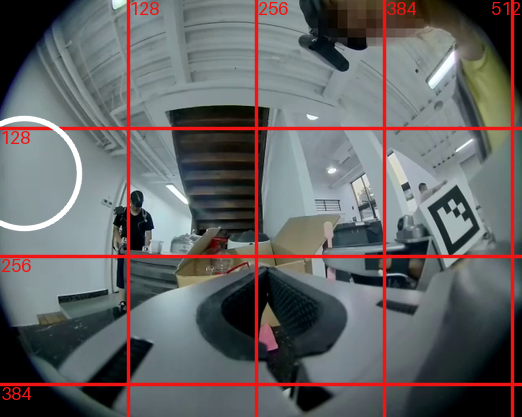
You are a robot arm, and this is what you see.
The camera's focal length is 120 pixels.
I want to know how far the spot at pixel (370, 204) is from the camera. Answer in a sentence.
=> In this image, the depth of the spot at pixel (370, 204) is roughly 18.3 ft.
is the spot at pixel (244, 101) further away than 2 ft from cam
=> yes
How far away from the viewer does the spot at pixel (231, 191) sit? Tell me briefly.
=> The depth of the spot at pixel (231, 191) is 6.6 ft.
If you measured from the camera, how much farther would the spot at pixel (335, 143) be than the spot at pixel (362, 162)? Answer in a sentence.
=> The range offset of the spot at pixel (335, 143) beyond the spot at pixel (362, 162) is 10.0 ft.
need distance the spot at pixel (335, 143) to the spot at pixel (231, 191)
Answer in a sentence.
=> Measured point to point, the spot at pixel (335, 143) and the spot at pixel (231, 191) are 15.3 ft apart.
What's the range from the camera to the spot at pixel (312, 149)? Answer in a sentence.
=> The camera is separated from the spot at pixel (312, 149) by 15.0 ft.
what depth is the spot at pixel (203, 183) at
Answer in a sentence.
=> The spot at pixel (203, 183) is at a depth of 6.3 ft.
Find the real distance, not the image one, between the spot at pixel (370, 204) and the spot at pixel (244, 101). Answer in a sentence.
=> The distance separating the spot at pixel (370, 204) and the spot at pixel (244, 101) is roughly 25.3 ft.
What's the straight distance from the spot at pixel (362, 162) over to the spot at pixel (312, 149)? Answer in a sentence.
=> The distance from the spot at pixel (362, 162) to the spot at pixel (312, 149) is 13.2 ft.
